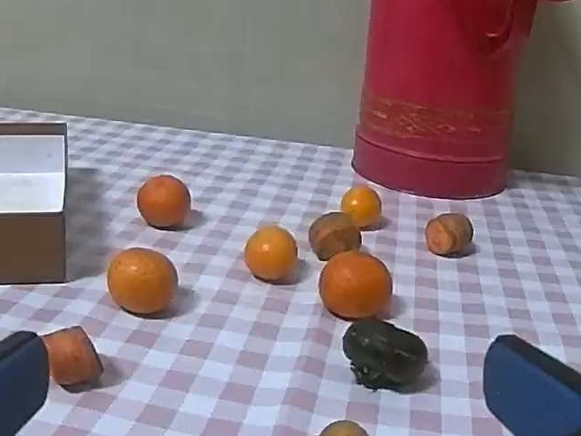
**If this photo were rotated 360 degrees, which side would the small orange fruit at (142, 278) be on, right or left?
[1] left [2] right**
[1] left

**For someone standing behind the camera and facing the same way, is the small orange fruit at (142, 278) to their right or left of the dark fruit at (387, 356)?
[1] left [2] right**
[1] left

